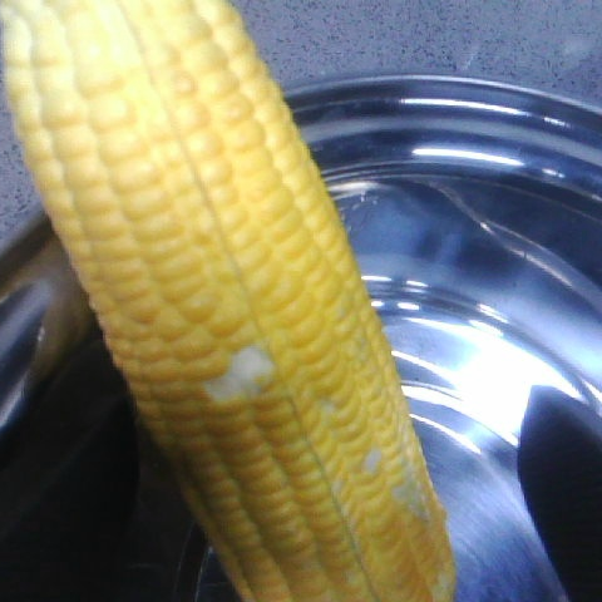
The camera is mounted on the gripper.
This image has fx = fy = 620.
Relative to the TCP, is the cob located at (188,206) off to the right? No.
